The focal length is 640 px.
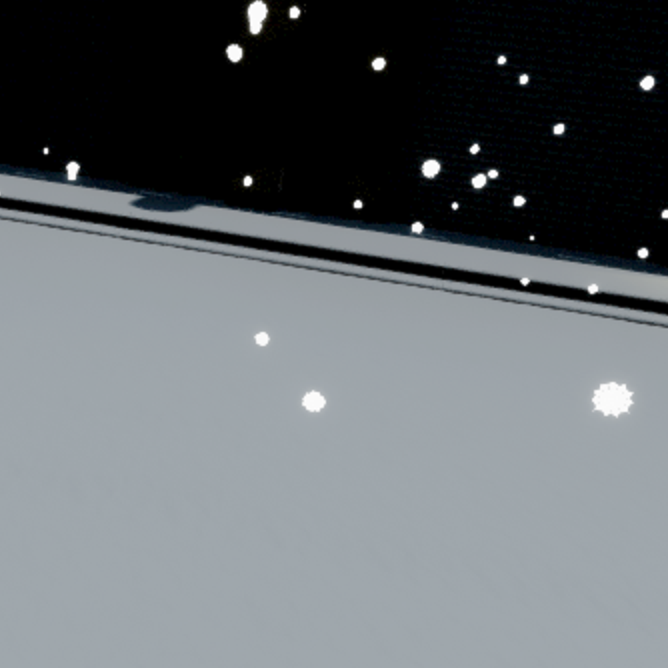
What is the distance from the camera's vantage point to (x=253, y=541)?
3685 millimetres

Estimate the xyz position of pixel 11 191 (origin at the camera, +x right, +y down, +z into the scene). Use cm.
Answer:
(-556, -245, 1066)

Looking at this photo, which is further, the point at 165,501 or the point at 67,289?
the point at 67,289

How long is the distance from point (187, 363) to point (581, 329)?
222 inches

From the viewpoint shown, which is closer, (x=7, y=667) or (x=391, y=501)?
(x=7, y=667)

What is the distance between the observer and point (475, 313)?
914cm

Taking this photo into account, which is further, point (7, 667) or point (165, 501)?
point (165, 501)

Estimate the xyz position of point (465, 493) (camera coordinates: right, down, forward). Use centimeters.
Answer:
(91, 116, 469)

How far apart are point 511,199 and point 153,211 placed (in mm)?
6539

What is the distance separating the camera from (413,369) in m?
6.81

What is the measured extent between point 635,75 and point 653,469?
343 inches

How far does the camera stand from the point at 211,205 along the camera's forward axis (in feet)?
39.6

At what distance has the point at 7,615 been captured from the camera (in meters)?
2.76

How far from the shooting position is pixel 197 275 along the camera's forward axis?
8707mm

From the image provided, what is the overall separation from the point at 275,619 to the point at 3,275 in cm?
606

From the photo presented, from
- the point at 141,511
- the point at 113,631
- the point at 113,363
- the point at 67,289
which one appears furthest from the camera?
the point at 67,289

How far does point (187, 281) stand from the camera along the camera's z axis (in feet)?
27.4

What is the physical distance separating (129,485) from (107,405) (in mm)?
1134

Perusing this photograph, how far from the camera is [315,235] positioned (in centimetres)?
1097

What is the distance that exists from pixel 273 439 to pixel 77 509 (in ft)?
5.55

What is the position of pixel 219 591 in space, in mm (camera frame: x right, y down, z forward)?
(-617, 1380, 3233)

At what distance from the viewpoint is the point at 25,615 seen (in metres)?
2.79

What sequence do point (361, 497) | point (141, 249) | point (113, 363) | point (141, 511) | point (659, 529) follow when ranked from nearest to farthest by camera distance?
1. point (141, 511)
2. point (361, 497)
3. point (659, 529)
4. point (113, 363)
5. point (141, 249)
